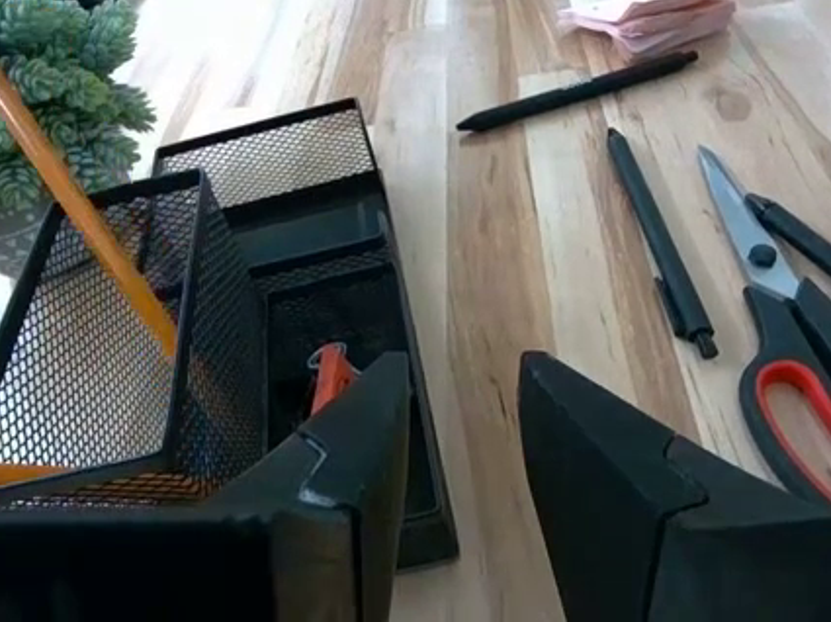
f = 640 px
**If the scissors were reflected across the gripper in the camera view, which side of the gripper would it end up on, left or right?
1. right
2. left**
2. left

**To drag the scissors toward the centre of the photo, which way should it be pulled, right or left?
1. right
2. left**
2. left

